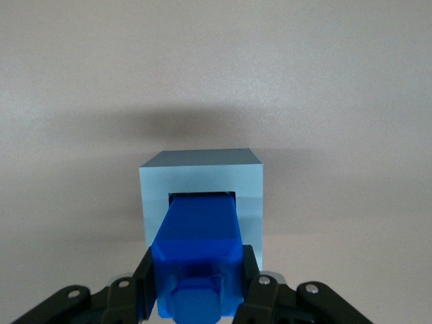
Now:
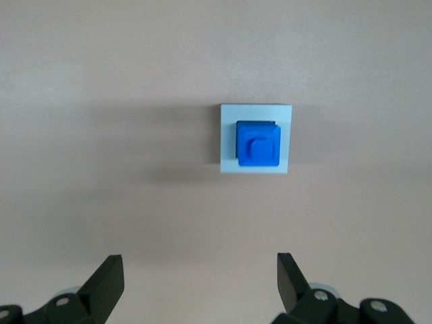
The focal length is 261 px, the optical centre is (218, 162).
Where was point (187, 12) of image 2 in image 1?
[97, 17]
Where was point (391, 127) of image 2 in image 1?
[418, 175]
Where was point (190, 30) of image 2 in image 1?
[102, 45]
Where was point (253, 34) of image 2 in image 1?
[201, 47]
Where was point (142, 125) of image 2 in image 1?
[43, 190]
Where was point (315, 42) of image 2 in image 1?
[297, 55]
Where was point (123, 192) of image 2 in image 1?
[23, 289]
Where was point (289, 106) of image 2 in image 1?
[259, 166]
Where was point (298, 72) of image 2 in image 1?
[275, 101]
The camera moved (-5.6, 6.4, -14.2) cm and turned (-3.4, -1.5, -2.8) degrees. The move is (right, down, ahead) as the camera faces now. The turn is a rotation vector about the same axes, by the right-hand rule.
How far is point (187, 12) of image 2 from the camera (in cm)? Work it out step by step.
Match in image 1: (97, 17)
Lens distortion: small
Corrected for the turn = (97, 17) rotated by (3.4, 1.5, 2.8) degrees = (109, -8)
Disparity in x = 109 - 187 = -78 px
Pixels from centre = 109 - 218 = -109 px
Depth = (focal length × move right - pixels from centre × move ahead) / disparity = (261 × (-5.6) - (-109) × (-14.2)) / (-78) = (-1461.6 - 1547.8) / (-78) = -3009.4 / (-78) = 38.6 cm
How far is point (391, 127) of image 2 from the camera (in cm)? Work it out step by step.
Match in image 1: (418, 175)
Lens distortion: small
Corrected for the turn = (418, 175) rotated by (3.4, 1.5, 2.8) degrees = (428, 170)
Disparity in y = 170 - 127 = 43 px
Pixels from centre = 170 - 162 = 8 px
Depth = (focal length × move down - pixels from centre × move ahead) / disparity = (261 × 6.4 - 8 × (-14.2)) / 43 = (1670.4 - (-113.6)) / 43 = 1784 / 43 = 41.5 cm
